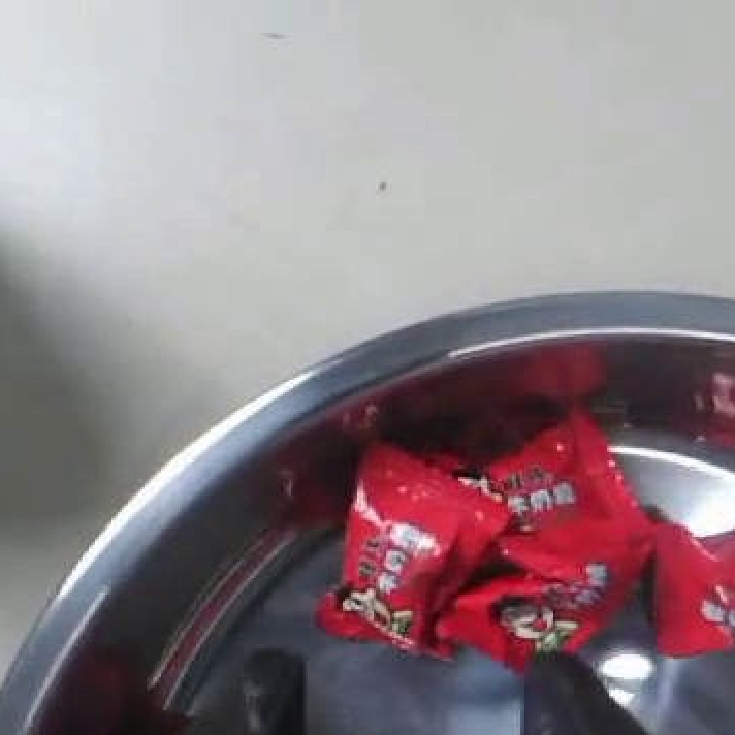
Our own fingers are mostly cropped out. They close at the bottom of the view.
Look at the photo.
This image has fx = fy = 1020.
left or right from the gripper to the red crinkled-wrapper candies at (539, 546): right
the red crinkled-wrapper candies at (539, 546) forward distance from tips along the gripper's axis: 6.8 centimeters
